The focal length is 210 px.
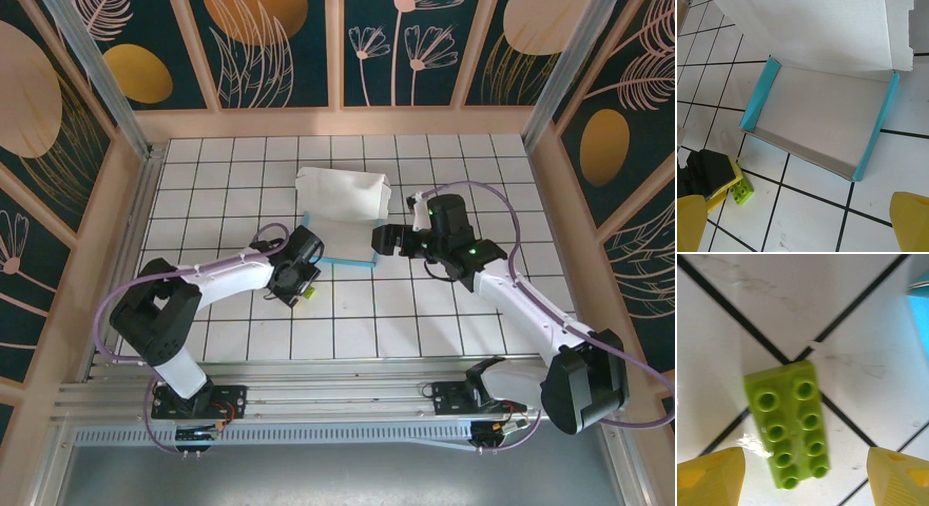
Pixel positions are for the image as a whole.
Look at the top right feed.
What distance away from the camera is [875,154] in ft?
0.815

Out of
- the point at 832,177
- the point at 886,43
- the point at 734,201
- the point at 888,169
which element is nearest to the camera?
the point at 886,43

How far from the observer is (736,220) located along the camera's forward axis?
1.039ft

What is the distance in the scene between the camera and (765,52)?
33.9 cm

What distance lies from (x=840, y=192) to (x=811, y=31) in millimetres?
193

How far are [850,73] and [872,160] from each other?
0.121 m

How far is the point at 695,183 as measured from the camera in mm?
231

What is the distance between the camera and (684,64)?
21.26 inches

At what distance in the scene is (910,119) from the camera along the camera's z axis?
24.1cm

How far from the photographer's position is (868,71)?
264mm

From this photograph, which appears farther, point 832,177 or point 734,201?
point 734,201

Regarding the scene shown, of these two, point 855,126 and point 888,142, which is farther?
point 855,126

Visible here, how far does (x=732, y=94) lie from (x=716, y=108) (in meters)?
0.049

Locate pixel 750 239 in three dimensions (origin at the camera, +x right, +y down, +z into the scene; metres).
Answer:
(-0.076, 0.166, 0.295)

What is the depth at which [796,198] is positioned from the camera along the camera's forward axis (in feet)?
0.921

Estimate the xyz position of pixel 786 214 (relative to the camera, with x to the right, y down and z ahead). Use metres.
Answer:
(-0.022, 0.120, 0.280)

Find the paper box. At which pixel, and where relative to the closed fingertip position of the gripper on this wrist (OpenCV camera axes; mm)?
(824,115), offset (32, -50, 203)

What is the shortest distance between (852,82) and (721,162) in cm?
20.5
